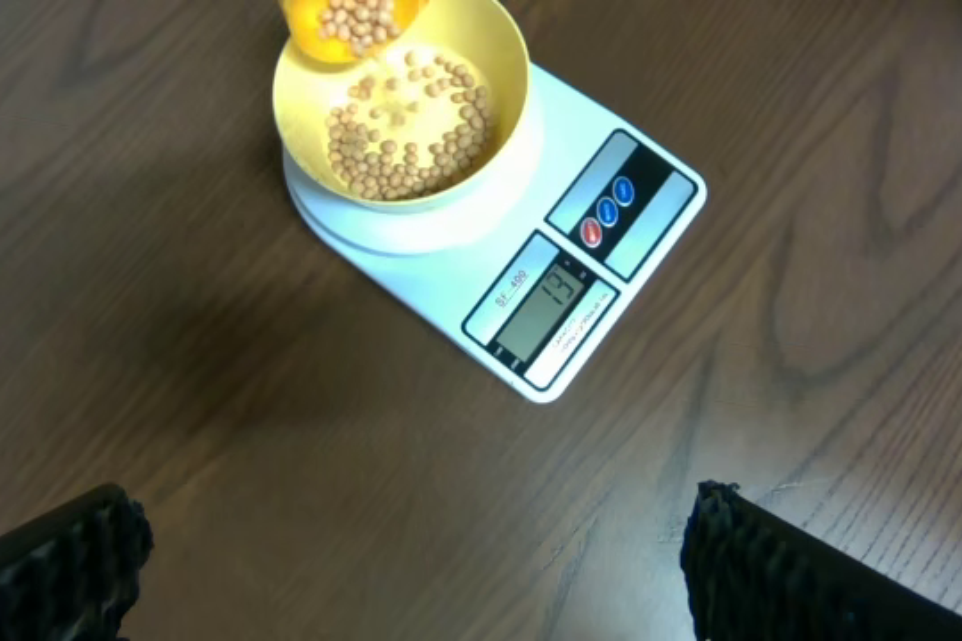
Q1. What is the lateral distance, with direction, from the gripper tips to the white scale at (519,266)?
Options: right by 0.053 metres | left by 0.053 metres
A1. right by 0.053 metres

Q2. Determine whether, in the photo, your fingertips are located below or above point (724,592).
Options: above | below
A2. above

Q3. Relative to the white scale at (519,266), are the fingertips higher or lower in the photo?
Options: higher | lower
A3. lower

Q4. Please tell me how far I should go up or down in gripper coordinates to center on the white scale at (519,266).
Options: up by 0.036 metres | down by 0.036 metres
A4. down by 0.036 metres

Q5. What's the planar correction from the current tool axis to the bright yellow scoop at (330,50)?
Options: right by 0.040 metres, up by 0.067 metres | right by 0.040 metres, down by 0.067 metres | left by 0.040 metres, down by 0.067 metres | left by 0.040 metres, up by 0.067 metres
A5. left by 0.040 metres, up by 0.067 metres

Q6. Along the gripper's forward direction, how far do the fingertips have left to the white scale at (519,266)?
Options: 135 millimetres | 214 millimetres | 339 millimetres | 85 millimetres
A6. 214 millimetres

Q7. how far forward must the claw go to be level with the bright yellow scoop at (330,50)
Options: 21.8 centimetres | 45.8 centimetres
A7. 21.8 centimetres

